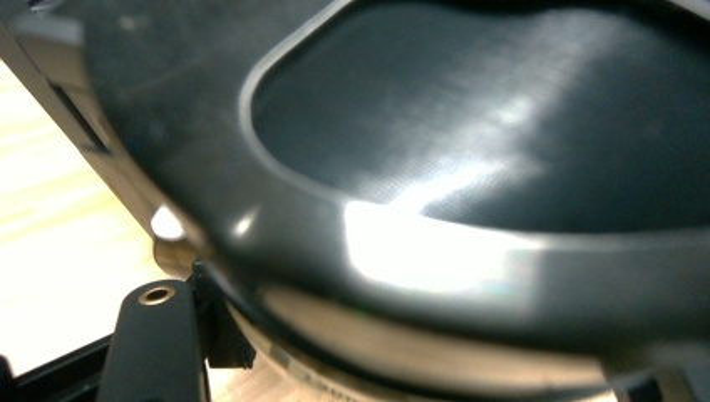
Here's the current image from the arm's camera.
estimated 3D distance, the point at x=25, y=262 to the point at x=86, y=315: 5 cm
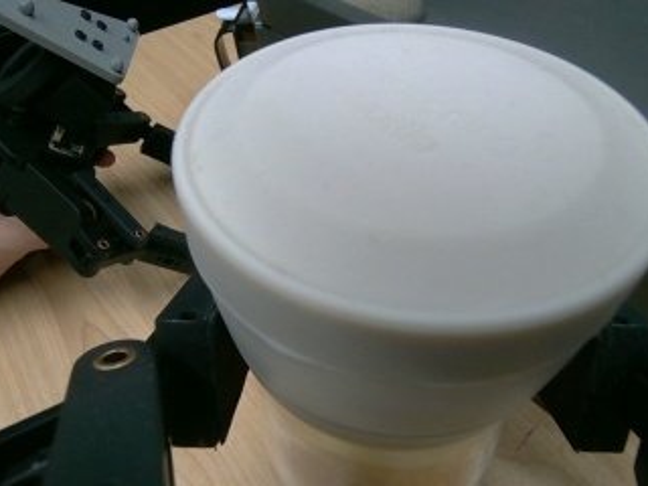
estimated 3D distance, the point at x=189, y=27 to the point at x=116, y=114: 26 cm
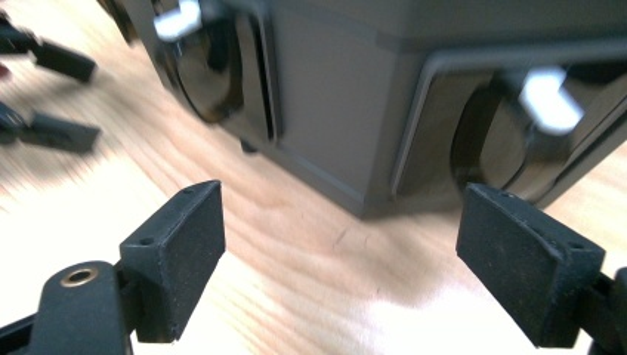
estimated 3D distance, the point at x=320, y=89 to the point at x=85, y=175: 15 cm
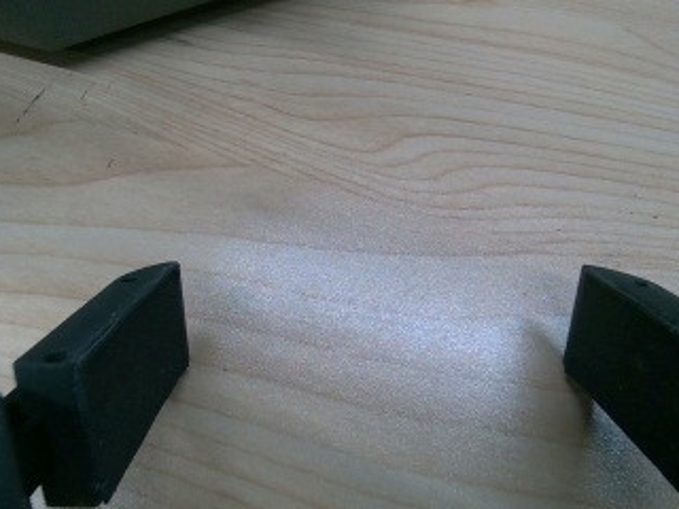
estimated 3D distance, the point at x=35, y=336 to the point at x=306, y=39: 6 cm
